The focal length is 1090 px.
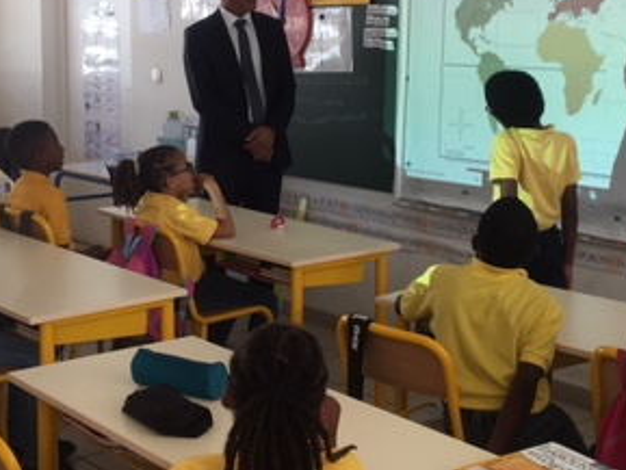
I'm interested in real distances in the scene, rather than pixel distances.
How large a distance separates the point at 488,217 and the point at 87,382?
107 cm

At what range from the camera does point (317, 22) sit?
549 centimetres

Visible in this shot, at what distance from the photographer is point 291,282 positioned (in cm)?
392

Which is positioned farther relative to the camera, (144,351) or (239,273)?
(239,273)

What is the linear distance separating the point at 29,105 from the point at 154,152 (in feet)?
13.1

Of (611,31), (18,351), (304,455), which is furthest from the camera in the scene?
(611,31)

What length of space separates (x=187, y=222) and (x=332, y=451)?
2387 mm

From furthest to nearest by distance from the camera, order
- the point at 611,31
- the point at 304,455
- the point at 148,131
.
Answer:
the point at 148,131 → the point at 611,31 → the point at 304,455

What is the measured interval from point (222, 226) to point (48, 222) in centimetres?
67

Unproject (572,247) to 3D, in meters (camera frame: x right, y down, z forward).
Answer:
(0.97, 0.05, 4.06)

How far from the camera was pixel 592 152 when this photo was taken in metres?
4.39

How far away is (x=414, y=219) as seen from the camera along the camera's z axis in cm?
519

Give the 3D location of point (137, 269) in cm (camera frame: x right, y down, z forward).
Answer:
(-63, 12, 396)

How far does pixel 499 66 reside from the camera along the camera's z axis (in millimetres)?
4663

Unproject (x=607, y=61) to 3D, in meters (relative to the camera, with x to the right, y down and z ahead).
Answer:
(1.17, -0.69, 4.27)

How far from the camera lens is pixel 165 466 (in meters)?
2.12

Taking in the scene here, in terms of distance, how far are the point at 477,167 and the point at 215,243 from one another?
4.42 feet

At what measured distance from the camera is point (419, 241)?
5.17 metres

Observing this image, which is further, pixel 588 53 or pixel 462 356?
pixel 588 53

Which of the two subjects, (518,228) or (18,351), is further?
(18,351)

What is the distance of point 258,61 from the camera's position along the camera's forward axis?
203 inches

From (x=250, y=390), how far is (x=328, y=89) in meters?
4.00

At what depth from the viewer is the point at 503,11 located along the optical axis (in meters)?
4.62
